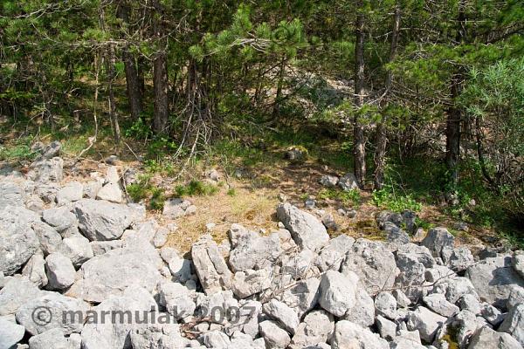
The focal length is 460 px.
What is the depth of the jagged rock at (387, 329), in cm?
505.1
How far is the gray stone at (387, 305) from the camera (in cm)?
531.4
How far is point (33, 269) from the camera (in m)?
5.379
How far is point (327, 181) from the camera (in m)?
7.719
